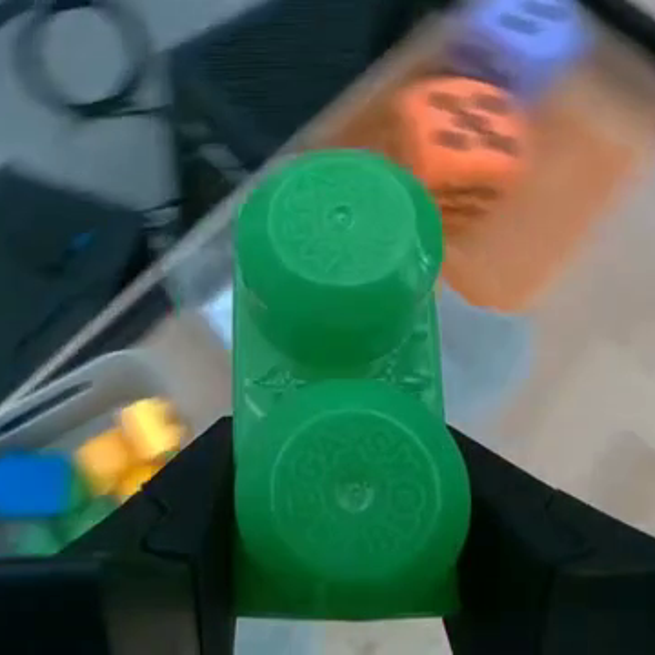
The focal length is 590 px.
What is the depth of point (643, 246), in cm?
48.9
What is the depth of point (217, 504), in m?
0.073
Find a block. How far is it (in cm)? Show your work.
Position in the image: (519, 39)
Opposite edges: (450, 53), (581, 53)
Apparent size = 581 - 450 = 131 px
Real size ≈ 9.9 cm
Depth = focal length × real size / apparent size = 590 × 9.9 / 131 = 44.6 cm
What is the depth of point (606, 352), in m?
0.453
